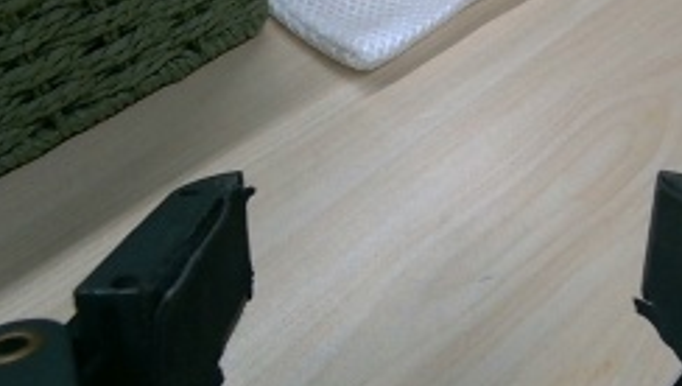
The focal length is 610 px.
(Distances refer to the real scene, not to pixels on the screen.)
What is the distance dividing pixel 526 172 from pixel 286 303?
0.305 feet

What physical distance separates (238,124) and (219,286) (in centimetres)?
13.7

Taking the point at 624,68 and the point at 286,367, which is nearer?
the point at 286,367

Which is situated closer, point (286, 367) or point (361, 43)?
point (286, 367)

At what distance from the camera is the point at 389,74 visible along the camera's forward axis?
0.753 feet

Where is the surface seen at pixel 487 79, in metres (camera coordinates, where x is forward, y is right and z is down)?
(0.229, 0.057, -0.044)

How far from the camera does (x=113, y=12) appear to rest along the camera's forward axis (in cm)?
18.9

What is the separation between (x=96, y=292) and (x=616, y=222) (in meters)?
0.17

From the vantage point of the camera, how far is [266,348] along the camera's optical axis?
0.17 m

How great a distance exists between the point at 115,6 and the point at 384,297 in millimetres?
120

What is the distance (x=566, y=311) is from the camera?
179mm

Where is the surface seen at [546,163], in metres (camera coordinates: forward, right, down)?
(0.208, 0.073, -0.010)

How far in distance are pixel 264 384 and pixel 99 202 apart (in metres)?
0.08

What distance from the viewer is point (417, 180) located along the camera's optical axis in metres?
0.20

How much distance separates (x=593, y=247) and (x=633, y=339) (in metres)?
0.03

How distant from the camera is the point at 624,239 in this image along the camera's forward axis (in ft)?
0.63

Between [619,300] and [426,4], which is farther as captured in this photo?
[426,4]

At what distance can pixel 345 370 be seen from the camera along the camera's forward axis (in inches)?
6.71

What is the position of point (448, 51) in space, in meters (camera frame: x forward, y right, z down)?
(0.236, 0.043, -0.056)

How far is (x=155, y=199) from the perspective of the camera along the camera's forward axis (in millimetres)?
200

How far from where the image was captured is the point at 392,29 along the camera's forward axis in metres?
0.23
